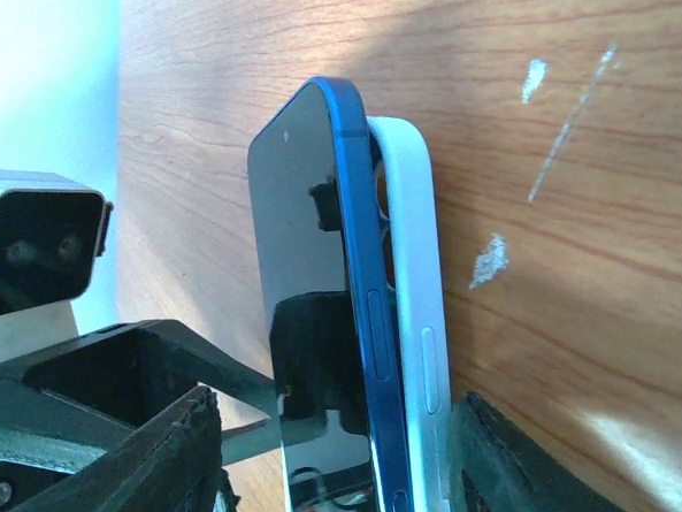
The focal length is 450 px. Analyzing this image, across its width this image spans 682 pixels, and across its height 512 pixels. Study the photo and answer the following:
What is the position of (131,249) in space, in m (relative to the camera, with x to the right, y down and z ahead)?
(-0.189, -0.006, 0.400)

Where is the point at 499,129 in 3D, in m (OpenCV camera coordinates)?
(0.033, -0.027, 0.095)

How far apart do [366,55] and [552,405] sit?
0.101 meters

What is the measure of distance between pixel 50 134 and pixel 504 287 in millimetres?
509

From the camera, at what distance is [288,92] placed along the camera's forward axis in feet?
0.539

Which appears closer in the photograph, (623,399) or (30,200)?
(623,399)

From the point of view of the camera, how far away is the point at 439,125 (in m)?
0.108

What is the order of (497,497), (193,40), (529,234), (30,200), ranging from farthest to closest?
(193,40) > (30,200) > (529,234) > (497,497)

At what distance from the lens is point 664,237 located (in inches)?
2.85

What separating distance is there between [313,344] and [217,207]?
0.135m

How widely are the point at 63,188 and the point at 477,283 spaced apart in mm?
135

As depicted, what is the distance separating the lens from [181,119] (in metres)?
0.268

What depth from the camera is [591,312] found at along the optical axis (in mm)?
82

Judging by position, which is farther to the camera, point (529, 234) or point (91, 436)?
point (91, 436)

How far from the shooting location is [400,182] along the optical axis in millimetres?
89

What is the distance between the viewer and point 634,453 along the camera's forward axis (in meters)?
0.078

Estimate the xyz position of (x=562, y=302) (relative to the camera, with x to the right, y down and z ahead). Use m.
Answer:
(0.042, 0.009, 0.086)

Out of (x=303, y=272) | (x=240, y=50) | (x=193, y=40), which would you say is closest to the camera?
(x=303, y=272)

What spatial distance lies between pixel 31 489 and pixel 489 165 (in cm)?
15.0

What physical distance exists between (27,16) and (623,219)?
20.97 inches

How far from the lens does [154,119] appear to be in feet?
1.038

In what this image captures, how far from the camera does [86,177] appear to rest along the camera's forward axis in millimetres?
486

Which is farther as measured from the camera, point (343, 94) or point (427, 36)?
point (427, 36)
